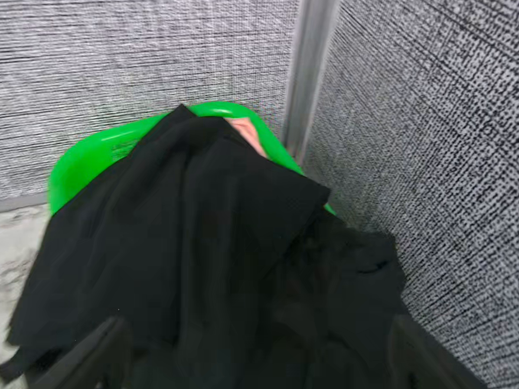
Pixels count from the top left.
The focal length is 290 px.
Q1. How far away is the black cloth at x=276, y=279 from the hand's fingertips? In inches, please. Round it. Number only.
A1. 7

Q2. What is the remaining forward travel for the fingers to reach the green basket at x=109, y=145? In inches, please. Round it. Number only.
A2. 11

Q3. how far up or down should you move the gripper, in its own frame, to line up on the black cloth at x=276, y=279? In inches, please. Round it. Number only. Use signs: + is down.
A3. 4

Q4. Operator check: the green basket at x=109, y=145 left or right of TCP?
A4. left

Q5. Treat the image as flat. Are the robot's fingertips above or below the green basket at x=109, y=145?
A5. below

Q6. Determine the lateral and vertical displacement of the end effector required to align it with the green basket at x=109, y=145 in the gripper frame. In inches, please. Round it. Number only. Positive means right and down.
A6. -8, 2

